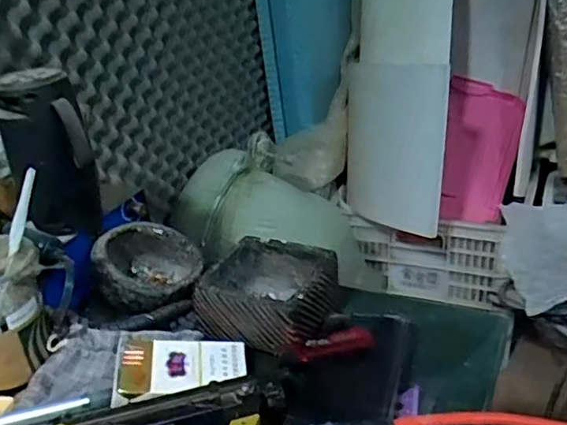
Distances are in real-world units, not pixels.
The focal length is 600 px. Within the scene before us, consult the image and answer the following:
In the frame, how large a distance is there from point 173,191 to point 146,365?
0.591 meters

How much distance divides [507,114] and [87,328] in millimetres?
1135

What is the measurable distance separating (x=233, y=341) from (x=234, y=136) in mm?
720

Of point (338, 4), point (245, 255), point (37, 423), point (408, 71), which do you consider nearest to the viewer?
point (37, 423)

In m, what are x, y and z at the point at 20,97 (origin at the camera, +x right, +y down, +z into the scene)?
(-0.227, -0.099, 0.527)

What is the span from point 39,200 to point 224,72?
620mm

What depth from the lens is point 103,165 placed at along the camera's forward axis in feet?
2.905

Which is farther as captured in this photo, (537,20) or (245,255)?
(537,20)

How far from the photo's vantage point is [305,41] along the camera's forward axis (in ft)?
3.972

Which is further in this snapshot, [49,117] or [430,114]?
[430,114]

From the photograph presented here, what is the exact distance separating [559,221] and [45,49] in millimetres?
959

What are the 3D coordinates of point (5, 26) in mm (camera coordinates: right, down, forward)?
(-328, -219, 724)

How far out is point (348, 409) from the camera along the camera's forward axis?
526 millimetres

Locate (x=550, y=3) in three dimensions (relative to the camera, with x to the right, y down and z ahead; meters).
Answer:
(0.500, -0.391, 1.132)

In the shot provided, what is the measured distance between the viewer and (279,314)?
19.79 inches

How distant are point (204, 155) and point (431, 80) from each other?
0.435m

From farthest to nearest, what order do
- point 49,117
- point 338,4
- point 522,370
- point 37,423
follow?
point 522,370, point 338,4, point 49,117, point 37,423

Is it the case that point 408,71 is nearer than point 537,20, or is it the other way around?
point 408,71

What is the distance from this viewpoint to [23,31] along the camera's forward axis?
2.441 ft

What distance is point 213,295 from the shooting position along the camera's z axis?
52.3 cm

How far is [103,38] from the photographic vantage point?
85.5cm

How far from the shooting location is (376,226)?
126.6 cm

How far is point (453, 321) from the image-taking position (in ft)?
1.822
